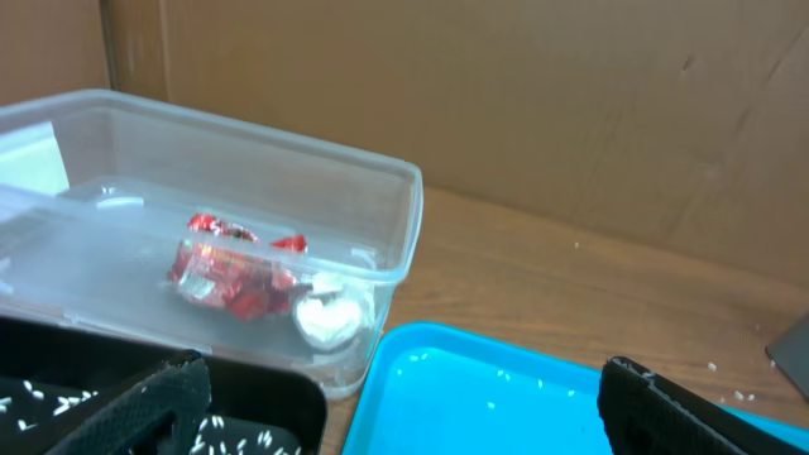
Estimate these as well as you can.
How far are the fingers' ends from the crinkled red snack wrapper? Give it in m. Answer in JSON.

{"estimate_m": 0.184}

